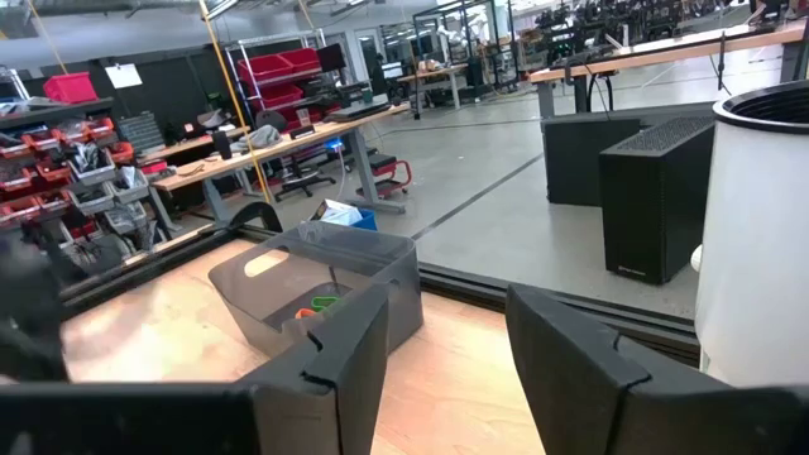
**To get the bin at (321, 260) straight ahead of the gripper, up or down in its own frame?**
Down.

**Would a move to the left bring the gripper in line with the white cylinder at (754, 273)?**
No.

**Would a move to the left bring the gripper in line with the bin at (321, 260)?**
Yes.

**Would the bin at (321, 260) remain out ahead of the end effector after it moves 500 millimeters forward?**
No.

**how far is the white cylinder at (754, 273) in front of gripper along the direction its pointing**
~1.7 centimeters.

